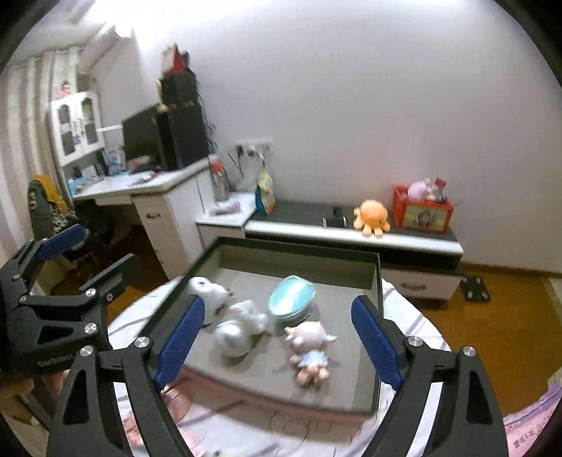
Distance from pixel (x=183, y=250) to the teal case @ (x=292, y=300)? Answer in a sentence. The 3D distance between the teal case @ (x=292, y=300) and pixel (x=183, y=250) comes to 99.1 centimetres.
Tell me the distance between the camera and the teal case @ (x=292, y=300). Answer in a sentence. The teal case @ (x=292, y=300) is at a depth of 27.3 centimetres.
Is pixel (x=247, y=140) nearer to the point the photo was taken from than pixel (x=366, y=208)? No.
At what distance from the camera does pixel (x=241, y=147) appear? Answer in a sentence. Judging by eye, pixel (x=241, y=147) is 123.0 centimetres from the camera.
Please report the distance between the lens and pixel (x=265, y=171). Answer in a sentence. The distance from the camera to pixel (x=265, y=171) is 125.2 centimetres.
